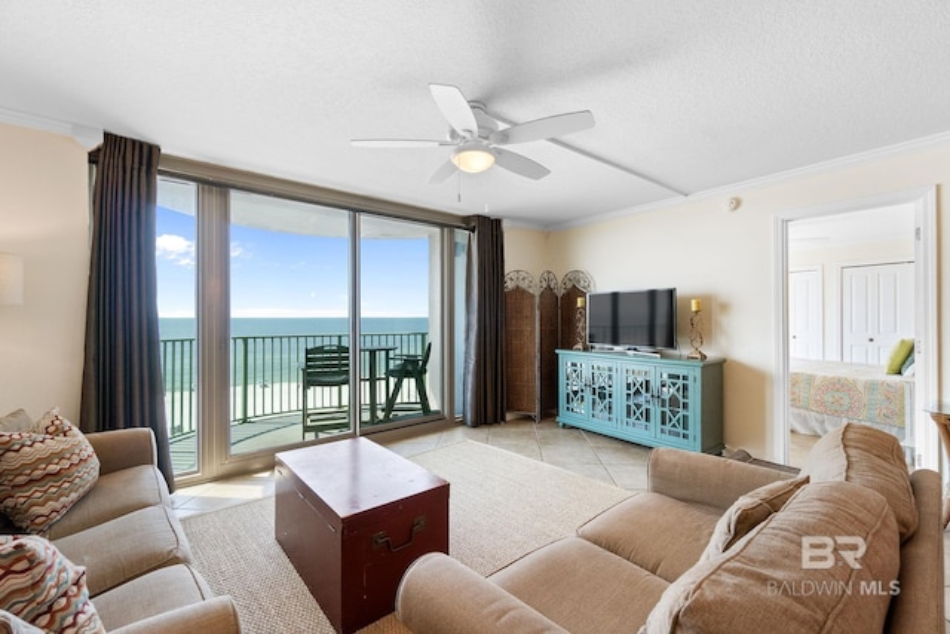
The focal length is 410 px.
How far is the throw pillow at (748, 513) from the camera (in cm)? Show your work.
Edges: (699, 560), (808, 476)
Physical size ≈ 33.9 cm
Size in the image = sqrt((808 - 699)^2 + (560 - 476)^2) = 138 px
Depth = focal length * physical size / size in the image = 410 * 33.9 / 138 = 100.7 cm
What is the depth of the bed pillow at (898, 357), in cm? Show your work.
Edges: (909, 338), (889, 375)
Physical size ≈ 41.6 cm
Size in the image = sqrt((909 - 889)^2 + (375 - 338)^2) = 42 px
Depth = focal length * physical size / size in the image = 410 * 41.6 / 42 = 406.1 cm
